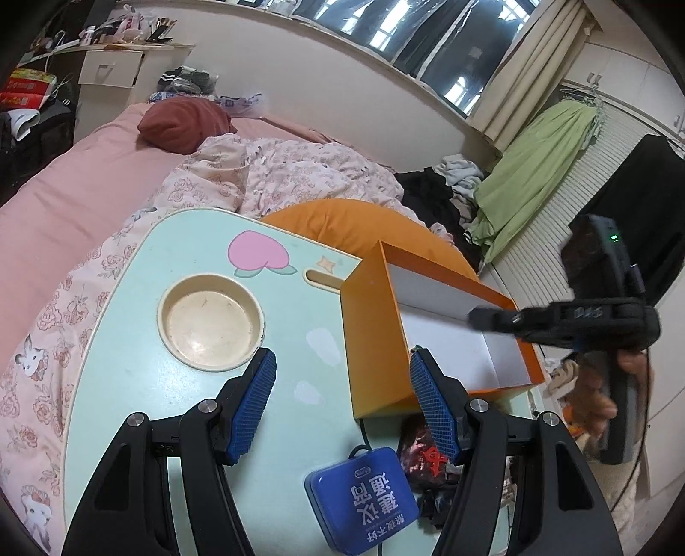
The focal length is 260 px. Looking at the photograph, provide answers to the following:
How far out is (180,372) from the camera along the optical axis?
139mm

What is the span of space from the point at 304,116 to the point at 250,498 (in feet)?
4.779

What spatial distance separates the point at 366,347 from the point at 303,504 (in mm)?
120

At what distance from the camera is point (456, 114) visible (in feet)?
3.798

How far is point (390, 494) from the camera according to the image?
0.421 ft

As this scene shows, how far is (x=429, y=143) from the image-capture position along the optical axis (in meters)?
1.290

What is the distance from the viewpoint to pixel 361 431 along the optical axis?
0.572 ft

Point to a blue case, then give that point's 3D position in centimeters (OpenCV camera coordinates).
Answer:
(363, 500), at (1.4, 12.8, 12.0)

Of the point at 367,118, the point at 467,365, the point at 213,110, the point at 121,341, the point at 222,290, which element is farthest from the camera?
the point at 367,118

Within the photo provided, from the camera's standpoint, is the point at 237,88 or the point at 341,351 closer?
the point at 341,351

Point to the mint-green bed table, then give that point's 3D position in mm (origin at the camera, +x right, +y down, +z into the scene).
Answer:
(128, 385), at (-130, 59, 113)

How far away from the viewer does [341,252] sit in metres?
0.287

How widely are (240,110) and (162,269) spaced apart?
1.217 metres

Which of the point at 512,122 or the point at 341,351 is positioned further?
the point at 512,122

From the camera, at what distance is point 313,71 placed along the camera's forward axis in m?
0.970

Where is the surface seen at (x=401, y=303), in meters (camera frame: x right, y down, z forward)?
(0.065, 0.017, 0.278)

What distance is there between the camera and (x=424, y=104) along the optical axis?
1126 mm

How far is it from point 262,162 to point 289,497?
32.95 inches

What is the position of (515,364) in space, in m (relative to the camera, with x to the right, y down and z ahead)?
(0.229, 0.101, 0.281)

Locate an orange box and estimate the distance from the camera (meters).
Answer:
[376, 342], 0.177 meters
